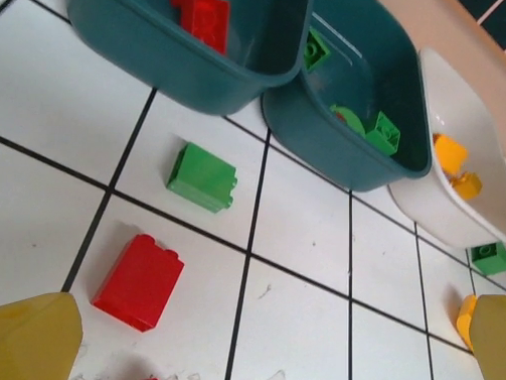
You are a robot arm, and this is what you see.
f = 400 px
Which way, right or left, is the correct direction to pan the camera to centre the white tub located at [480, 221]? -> right
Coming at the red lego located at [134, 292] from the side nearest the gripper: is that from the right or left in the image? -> right
